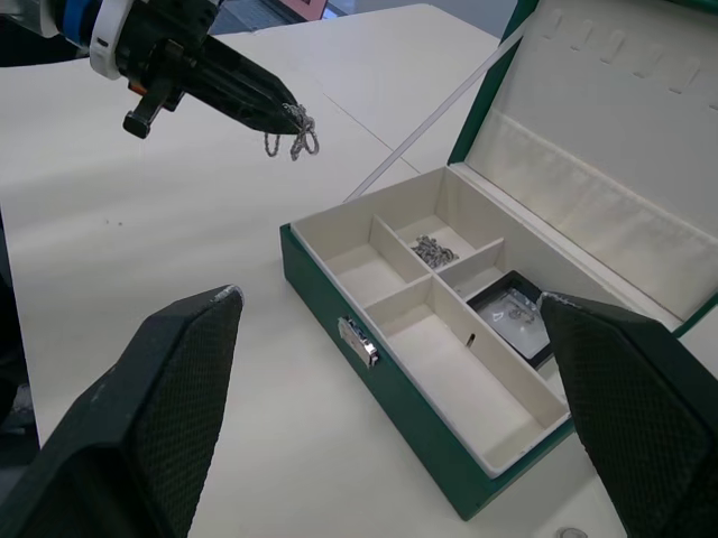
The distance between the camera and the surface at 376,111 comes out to 22.7 in.
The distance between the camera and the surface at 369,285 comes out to 14.3 in.
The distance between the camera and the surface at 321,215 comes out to 13.4 in.
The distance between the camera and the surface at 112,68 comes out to 9.7 in.
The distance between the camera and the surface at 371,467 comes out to 10.5 in.
